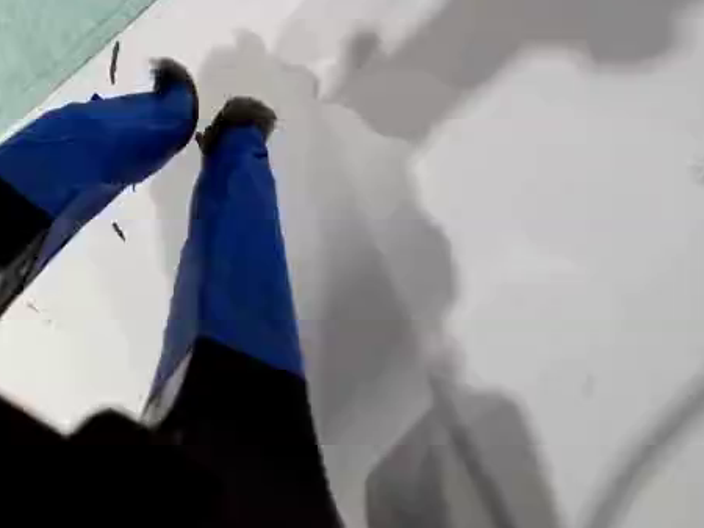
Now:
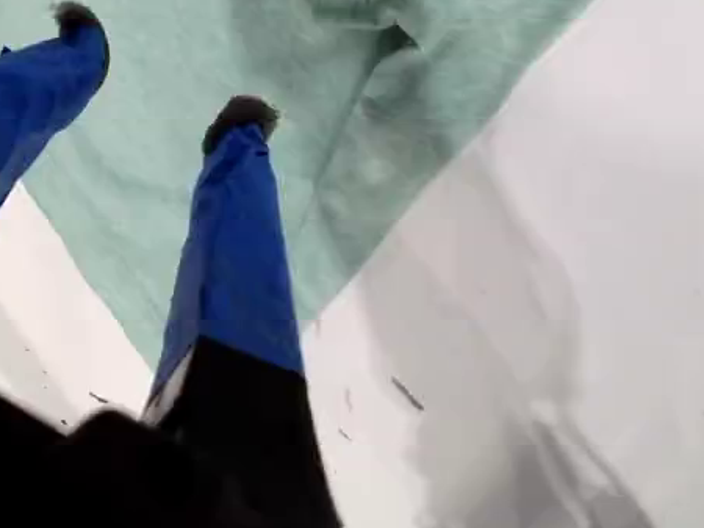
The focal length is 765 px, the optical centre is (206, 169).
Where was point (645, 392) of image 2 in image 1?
[526, 206]
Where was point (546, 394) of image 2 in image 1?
[379, 207]
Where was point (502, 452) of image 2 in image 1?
[306, 303]
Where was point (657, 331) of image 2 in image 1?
[561, 95]
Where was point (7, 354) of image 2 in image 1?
out of view
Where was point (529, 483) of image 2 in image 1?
[336, 357]
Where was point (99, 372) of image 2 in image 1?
out of view
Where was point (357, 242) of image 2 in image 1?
out of view
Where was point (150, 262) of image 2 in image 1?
out of view
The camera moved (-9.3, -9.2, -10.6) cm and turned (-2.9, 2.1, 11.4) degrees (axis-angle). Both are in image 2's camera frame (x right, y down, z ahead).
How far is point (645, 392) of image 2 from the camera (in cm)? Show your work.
In image 1: (526, 206)
Lens distortion: small
Corrected for the turn = (526, 206) rotated by (2.9, -2.1, -11.4) degrees = (491, 107)
Shift in y = 107 - 392 = -285 px
Pixels from centre = 107 - 169 = -62 px
Depth = (focal length × move down - pixels from centre × move ahead) / shift = (765 × (-9.2) - (-62) × (-10.6)) / (-285) = (-7038 - 657.2) / (-285) = -7695.2 / (-285) = 27.0 cm
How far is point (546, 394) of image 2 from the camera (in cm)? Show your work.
In image 1: (379, 207)
Lens distortion: small
Corrected for the turn = (379, 207) rotated by (2.9, -2.1, -11.4) degrees = (350, 136)
Shift in y = 136 - 394 = -258 px
Pixels from centre = 136 - 169 = -33 px
Depth = (focal length × move down - pixels from centre × move ahead) / shift = (765 × (-9.2) - (-33) × (-10.6)) / (-258) = (-7038 - 349.8) / (-258) = -7387.8 / (-258) = 28.6 cm
